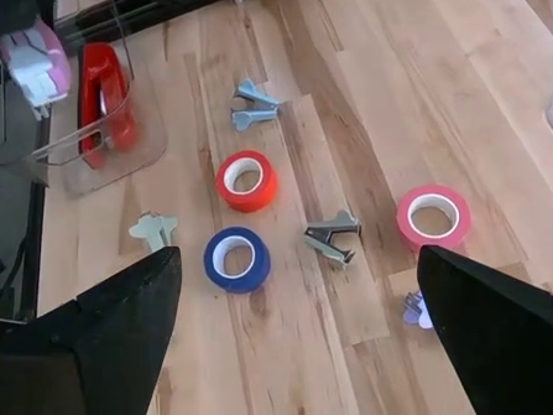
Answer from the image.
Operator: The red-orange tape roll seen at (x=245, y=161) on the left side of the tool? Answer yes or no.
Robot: yes
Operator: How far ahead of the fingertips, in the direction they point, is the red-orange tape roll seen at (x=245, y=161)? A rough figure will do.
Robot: 32 centimeters
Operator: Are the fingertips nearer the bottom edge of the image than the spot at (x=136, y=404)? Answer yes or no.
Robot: no
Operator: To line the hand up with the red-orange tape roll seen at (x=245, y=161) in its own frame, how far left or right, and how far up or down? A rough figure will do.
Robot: 4 centimeters to the left, 7 centimeters down
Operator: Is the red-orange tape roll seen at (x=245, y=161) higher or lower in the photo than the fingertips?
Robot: higher
